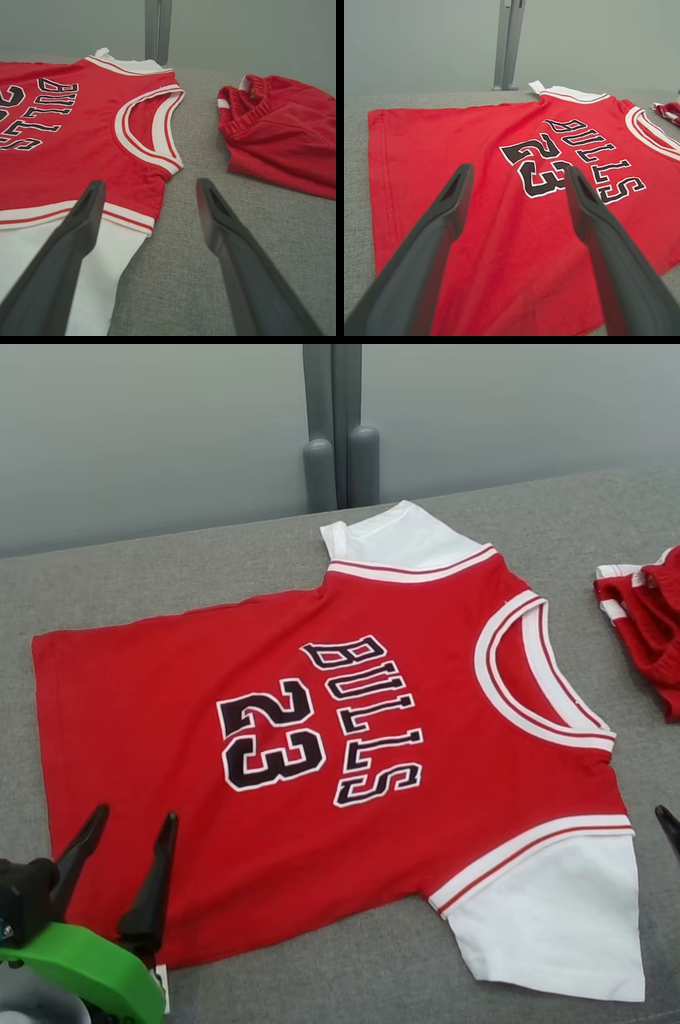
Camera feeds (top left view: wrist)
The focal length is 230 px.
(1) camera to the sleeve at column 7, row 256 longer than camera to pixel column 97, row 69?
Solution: nope
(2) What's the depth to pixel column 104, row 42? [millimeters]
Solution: About 629 millimeters.
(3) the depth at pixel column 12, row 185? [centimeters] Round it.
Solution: The camera is 19 centimeters from pixel column 12, row 185.
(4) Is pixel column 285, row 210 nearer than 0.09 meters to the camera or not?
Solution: nope
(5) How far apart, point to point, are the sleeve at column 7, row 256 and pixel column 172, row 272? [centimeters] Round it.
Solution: ~12 centimeters
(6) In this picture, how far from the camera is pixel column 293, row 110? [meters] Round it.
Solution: Looks like 0.23 meters.
